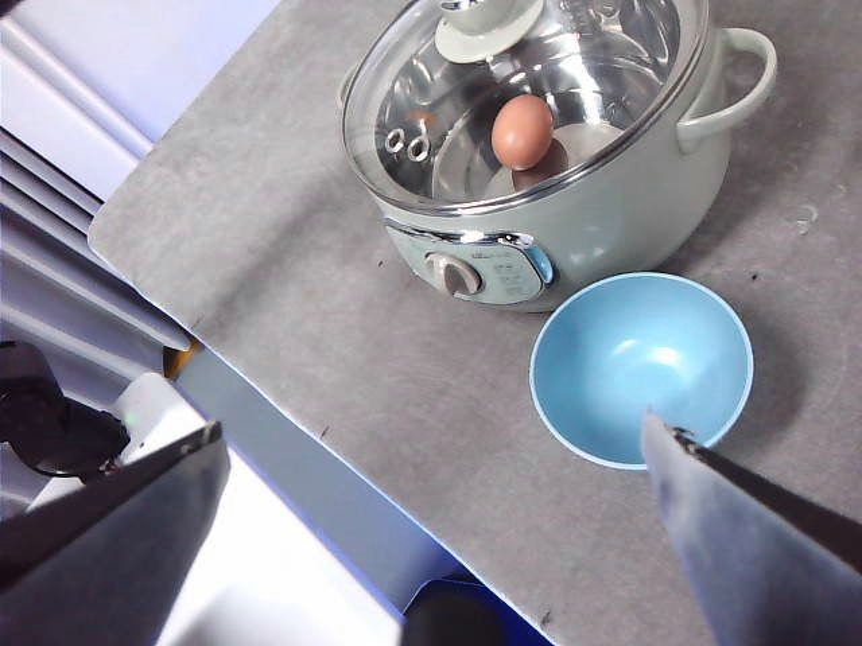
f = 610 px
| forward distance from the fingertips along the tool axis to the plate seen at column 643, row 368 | 23.6 centimeters. |
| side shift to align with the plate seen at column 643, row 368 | Right by 12.9 centimeters. |
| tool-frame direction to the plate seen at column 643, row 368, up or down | Down. |
